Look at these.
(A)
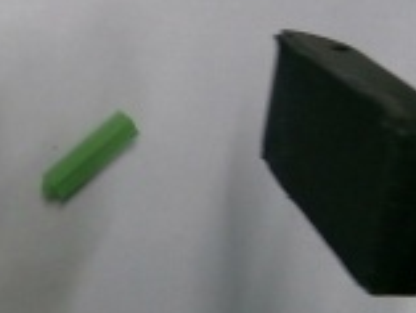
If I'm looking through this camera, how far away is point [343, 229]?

roughly 9.2 centimetres

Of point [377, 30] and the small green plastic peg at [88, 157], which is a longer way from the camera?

point [377, 30]

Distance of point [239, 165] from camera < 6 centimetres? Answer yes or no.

no

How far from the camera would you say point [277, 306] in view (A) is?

roughly 14.1 centimetres

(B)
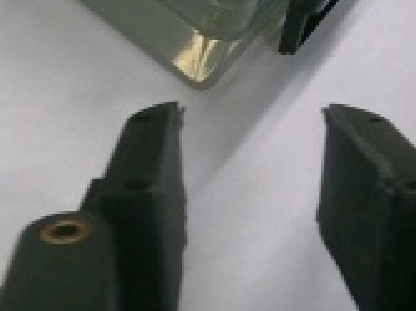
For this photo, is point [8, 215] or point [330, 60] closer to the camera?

point [8, 215]

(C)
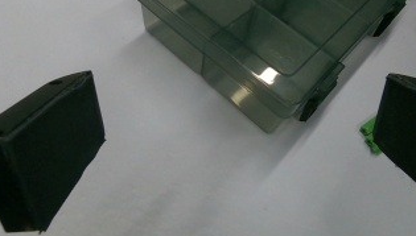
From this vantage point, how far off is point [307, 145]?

roughly 18.7 centimetres

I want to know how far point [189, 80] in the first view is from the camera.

roughly 14.2 centimetres

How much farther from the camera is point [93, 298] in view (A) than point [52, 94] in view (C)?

5.0 centimetres

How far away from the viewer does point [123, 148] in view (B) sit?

roughly 9.5 centimetres

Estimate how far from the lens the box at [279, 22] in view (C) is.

roughly 18.0 centimetres

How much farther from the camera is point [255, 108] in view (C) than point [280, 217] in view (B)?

4.4 centimetres

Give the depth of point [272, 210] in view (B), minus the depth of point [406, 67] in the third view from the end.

-3.1 centimetres

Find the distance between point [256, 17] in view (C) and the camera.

roughly 18.1 centimetres

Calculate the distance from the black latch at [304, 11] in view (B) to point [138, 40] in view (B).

roughly 4.4 centimetres

